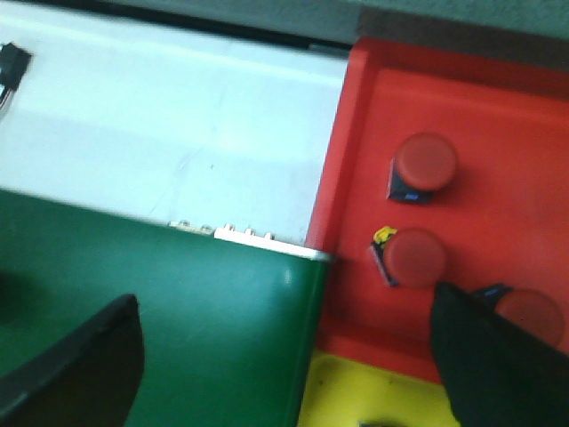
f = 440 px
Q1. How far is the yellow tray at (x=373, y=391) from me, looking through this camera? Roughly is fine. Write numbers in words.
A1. Thirty-three centimetres

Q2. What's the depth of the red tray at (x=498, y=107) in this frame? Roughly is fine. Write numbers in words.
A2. Thirty-five centimetres

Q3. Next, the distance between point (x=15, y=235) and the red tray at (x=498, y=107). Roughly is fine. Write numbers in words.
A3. Thirty-seven centimetres

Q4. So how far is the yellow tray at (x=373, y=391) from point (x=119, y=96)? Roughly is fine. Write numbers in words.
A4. Thirty-two centimetres

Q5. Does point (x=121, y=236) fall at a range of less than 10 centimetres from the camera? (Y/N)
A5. N

